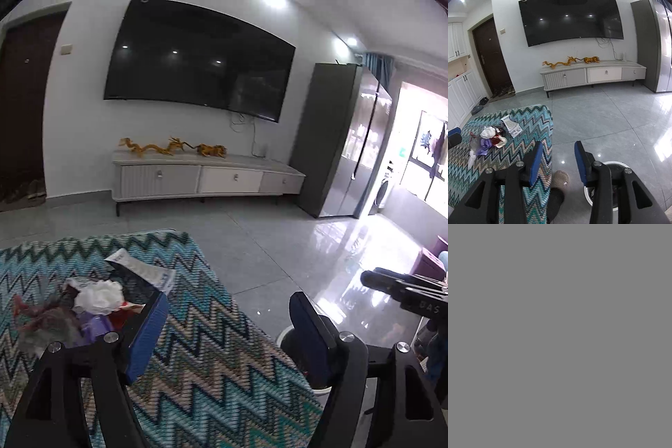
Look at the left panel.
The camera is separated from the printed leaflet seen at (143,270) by 0.33 m.
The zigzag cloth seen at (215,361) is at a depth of 0.25 m.
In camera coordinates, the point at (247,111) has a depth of 1.68 m.
